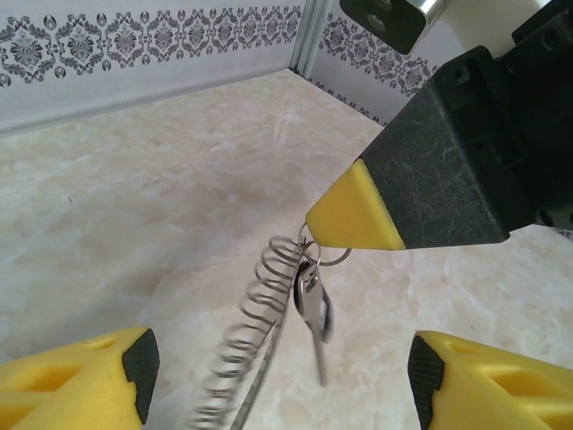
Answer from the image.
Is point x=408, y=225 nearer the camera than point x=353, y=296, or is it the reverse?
Point x=408, y=225.
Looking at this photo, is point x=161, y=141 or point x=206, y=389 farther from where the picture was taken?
Point x=161, y=141.
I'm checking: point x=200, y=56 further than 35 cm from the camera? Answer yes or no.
Yes.
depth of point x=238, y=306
30.9 cm.
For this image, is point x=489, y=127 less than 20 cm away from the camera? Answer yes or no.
Yes.
